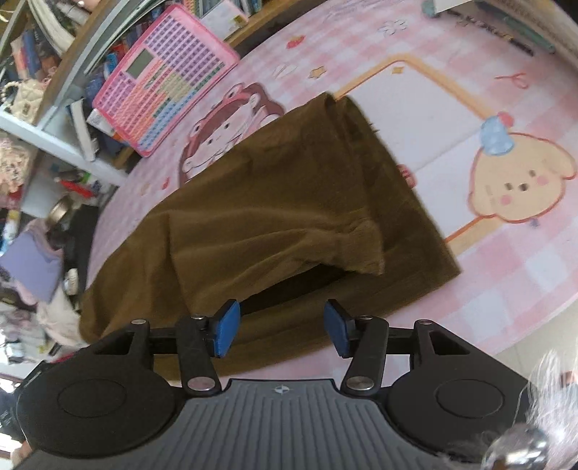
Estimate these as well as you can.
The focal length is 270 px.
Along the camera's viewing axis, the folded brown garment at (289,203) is 231 mm out.
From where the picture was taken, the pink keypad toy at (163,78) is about 460 mm away.
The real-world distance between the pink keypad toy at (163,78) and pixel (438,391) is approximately 631 mm.
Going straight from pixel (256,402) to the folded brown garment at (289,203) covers 193 mm.
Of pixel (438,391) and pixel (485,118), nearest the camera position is pixel (438,391).
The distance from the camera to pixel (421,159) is 181 mm.
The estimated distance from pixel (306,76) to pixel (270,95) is 59 mm.
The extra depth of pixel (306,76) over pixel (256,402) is 254 mm.
